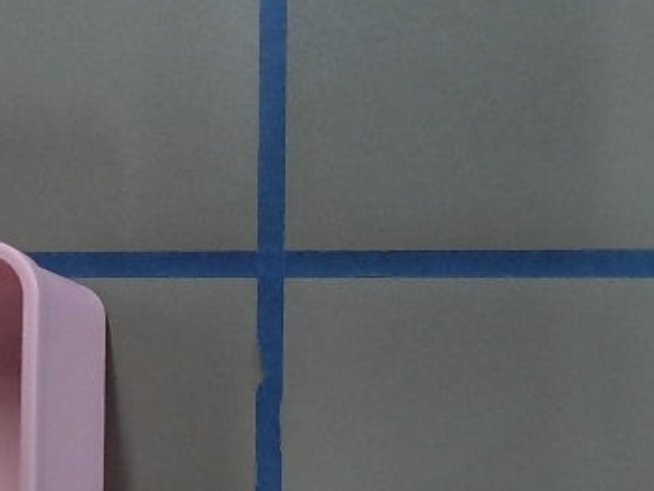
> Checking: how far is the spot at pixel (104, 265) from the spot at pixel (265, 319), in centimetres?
6.6 centimetres
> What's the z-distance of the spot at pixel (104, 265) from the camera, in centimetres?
32.5 centimetres
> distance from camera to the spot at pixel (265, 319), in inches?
12.7 inches
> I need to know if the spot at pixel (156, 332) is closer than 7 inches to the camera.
no
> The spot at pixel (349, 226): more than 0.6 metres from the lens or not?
no
